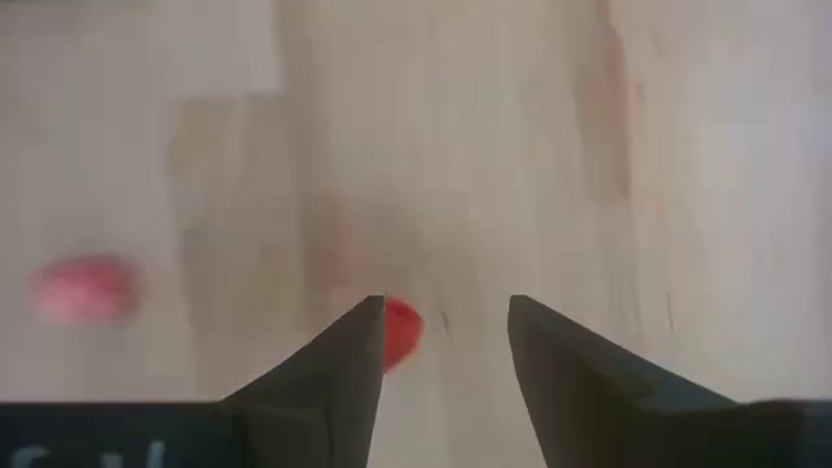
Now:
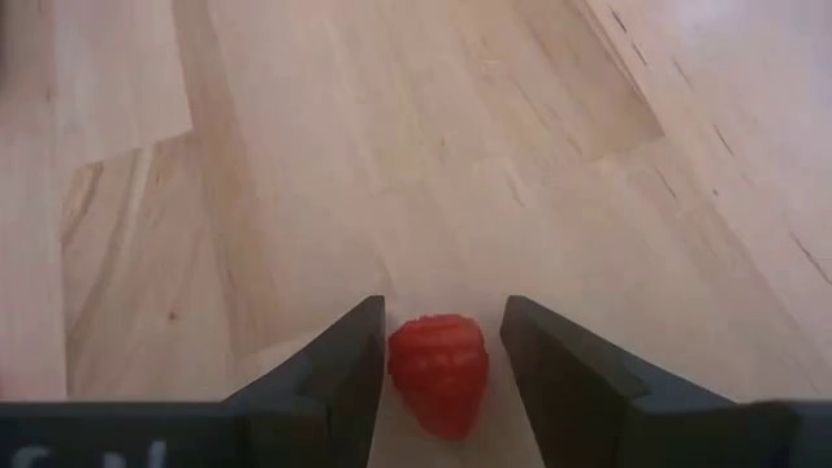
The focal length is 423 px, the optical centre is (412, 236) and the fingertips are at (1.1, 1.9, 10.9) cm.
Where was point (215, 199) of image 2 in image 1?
[300, 163]
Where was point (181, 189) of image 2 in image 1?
[271, 145]
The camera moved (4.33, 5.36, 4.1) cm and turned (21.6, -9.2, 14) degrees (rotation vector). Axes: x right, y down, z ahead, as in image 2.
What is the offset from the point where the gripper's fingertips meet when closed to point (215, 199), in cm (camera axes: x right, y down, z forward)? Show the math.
In image 1: (300, 163)
Lens distortion: small
Without the rotation = (300, 163) rotated by (-21.6, 9.2, -14) degrees = (375, 344)
Shift in x = 375 − 215 = 160 px
Pixels from centre = 375 − 412 = -37 px
Depth = (focal length × move right − pixels from centre × move ahead) ÷ shift = (423 × 4.33 − (-37) × 4.1) ÷ 160 = (1831.59 − (-151.7)) ÷ 160 = 1983.29 ÷ 160 = 12.4 cm
Right of the camera = (x − centre x) × depth ÷ focal length = (215 − 412) × 12.4 ÷ 423 = -5.8 cm
Down from the camera = (y − centre y) × depth ÷ focal length = (199 − 236) × 12.4 ÷ 423 = -1.1 cm
Offset = (right, down, depth) − fingertips = (-5.8, -1.1, 12.4) − (1.1, 1.9, 10.9) = (-6.9, -3.0, 1.5) cm
If I closed now, would that point be between the fingertips? no
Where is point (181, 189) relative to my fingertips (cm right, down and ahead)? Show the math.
In image 1: (271, 145)
Lens distortion: small
Without the rotation = (271, 145) rotated by (-21.6, 9.2, -14) degrees = (345, 333)
Shift in x = 345 − 181 = 164 px
Pixels from centre = 345 − 412 = -67 px
Depth = (focal length × move right − pixels from centre × move ahead) ÷ shift = (423 × 4.33 − (-67) × 4.1) ÷ 164 = (1831.59 − (-274.7)) ÷ 164 = 2106.29 ÷ 164 = 12.8 cm
Right of the camera = (x − centre x) × depth ÷ focal length = (181 − 412) × 12.8 ÷ 423 = -7.0 cm
Down from the camera = (y − centre y) × depth ÷ focal length = (189 − 236) × 12.8 ÷ 423 = -1.4 cm
Offset = (right, down, depth) − fingertips = (-7.0, -1.4, 12.8) − (1.1, 1.9, 10.9) = (-8.1, -3.3, 1.9) cm
If I closed now, would that point be between the fingertips? no
